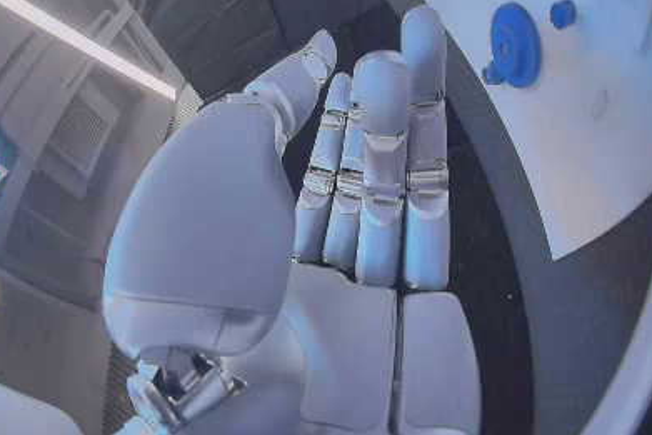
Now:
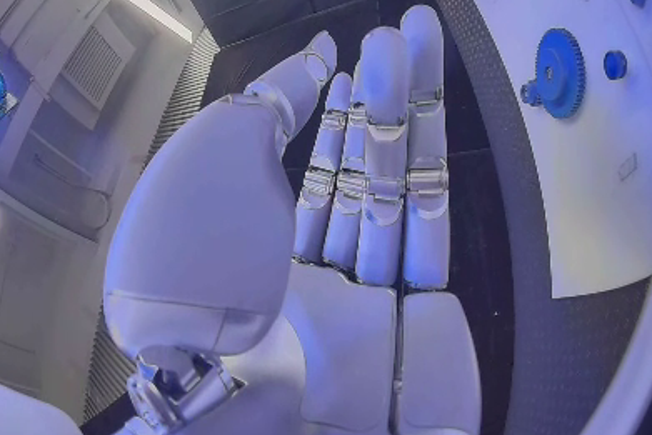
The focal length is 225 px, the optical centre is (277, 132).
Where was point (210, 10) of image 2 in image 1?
[191, 66]
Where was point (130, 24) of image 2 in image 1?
[113, 89]
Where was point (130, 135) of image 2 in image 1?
[122, 200]
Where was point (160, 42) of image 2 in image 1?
[144, 103]
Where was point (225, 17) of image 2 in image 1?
[205, 71]
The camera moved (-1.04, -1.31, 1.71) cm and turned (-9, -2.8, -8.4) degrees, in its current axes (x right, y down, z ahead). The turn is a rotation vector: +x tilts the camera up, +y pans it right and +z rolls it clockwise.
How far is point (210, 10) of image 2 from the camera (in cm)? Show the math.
In image 1: (191, 66)
Lens distortion: too large to triangulate
Estimated depth ≈ 121.6 cm
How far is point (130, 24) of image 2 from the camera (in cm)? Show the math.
In image 1: (113, 89)
Lens distortion: too large to triangulate
Estimated depth ≈ 180.4 cm
